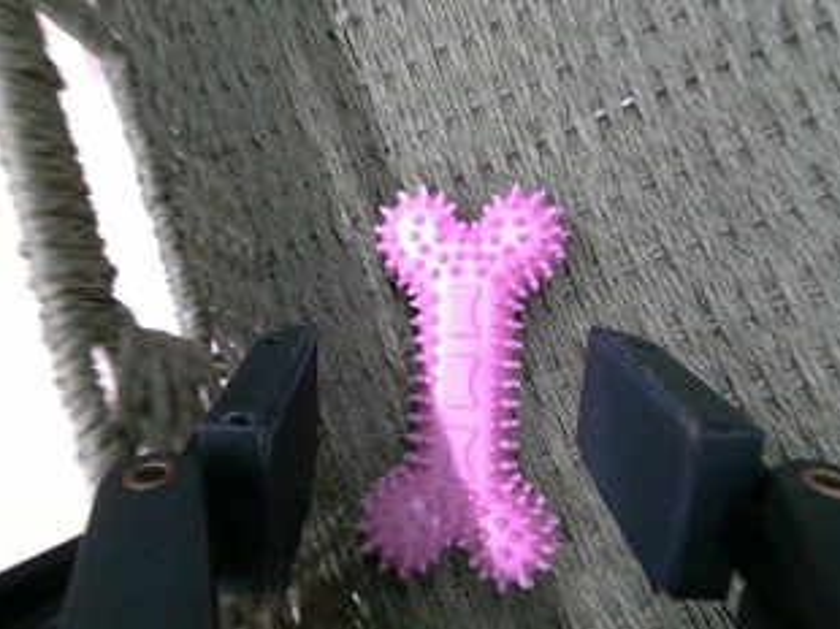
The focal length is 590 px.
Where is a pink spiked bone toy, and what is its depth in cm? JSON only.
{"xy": [453, 497], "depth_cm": 16.9}
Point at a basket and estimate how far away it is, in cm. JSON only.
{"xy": [738, 131], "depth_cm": 19.0}
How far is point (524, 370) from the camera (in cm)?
19.6
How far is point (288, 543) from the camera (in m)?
0.08
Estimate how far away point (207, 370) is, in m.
0.13
